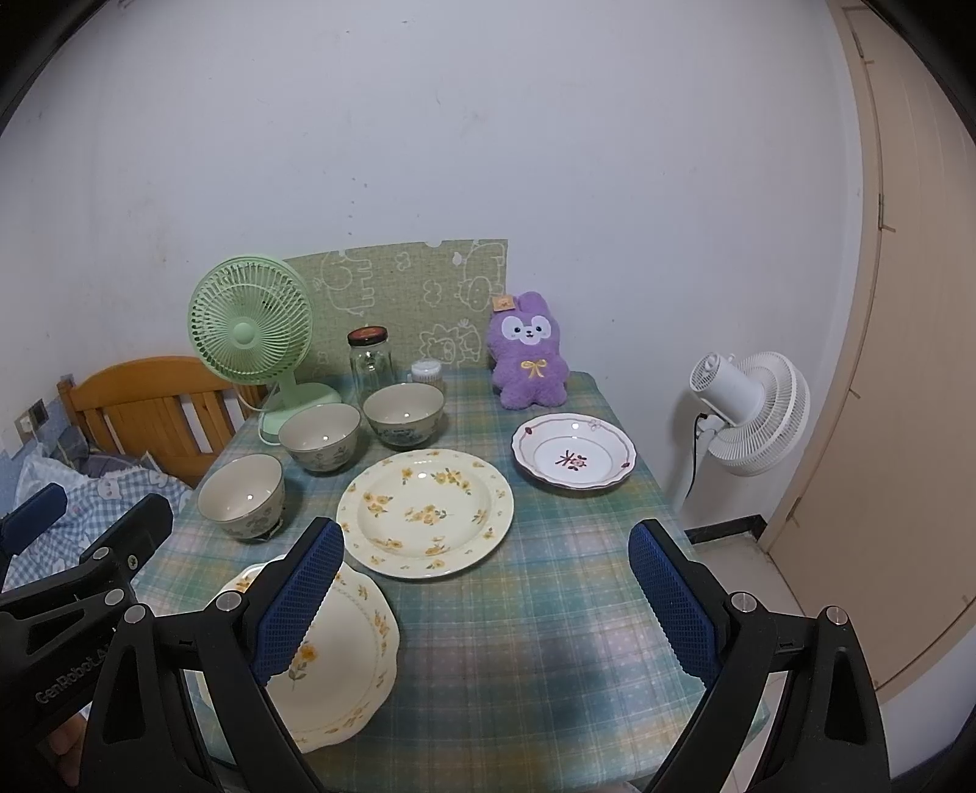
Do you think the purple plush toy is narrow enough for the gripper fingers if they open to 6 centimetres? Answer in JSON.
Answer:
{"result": false}
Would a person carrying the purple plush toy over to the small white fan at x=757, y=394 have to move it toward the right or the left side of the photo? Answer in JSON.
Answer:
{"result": "right"}
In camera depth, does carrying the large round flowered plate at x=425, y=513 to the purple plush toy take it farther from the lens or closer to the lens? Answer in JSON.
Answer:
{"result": "farther"}
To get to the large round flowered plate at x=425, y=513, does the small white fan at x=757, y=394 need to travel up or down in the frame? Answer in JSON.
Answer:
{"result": "down"}
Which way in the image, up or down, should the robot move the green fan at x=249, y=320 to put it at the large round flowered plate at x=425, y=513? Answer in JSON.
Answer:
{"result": "down"}
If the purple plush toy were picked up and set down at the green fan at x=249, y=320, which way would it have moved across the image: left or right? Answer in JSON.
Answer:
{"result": "left"}
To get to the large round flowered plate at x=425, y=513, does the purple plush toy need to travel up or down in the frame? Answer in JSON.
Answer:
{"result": "down"}
